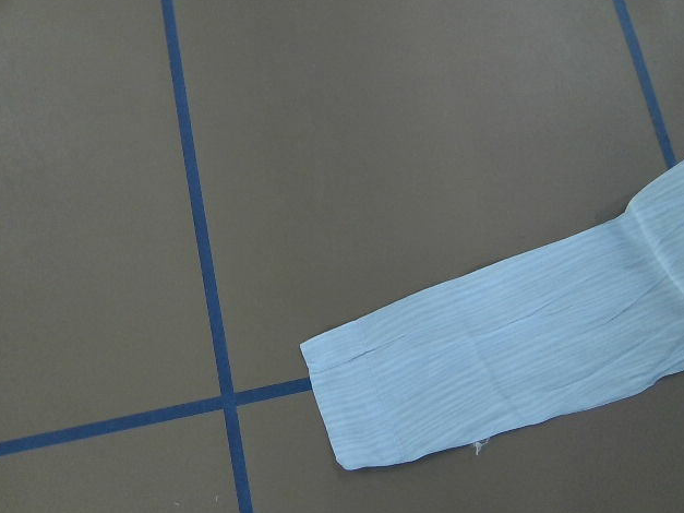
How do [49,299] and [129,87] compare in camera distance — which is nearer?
[49,299]

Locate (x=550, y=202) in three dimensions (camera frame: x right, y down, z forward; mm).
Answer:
(173, -45, 422)

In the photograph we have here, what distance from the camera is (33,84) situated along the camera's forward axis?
43.0cm

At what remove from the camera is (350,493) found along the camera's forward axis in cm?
38.0

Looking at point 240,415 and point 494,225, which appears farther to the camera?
point 494,225

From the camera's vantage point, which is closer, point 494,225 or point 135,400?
point 135,400

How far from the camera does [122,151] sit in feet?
1.382

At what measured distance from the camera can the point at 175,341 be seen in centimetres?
39.6

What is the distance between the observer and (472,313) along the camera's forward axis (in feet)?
1.321

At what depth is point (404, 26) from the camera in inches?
17.60

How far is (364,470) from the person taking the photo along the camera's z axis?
383mm

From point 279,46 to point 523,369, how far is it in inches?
13.25

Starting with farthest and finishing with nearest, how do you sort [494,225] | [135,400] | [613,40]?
[613,40] > [494,225] > [135,400]

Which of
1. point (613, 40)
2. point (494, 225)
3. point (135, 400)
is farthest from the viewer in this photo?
point (613, 40)

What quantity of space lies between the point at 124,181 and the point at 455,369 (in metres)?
0.306

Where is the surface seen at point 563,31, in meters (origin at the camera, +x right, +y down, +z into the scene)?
(0.197, -0.200, 0.450)

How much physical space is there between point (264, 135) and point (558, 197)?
25.0 centimetres

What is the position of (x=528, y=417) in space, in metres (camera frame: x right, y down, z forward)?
(0.143, 0.124, 0.389)

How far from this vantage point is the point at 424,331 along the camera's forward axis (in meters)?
0.400

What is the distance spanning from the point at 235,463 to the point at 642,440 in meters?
0.313

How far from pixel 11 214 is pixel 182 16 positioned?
0.220 meters

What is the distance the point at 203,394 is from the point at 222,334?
0.047m

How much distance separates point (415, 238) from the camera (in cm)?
41.4
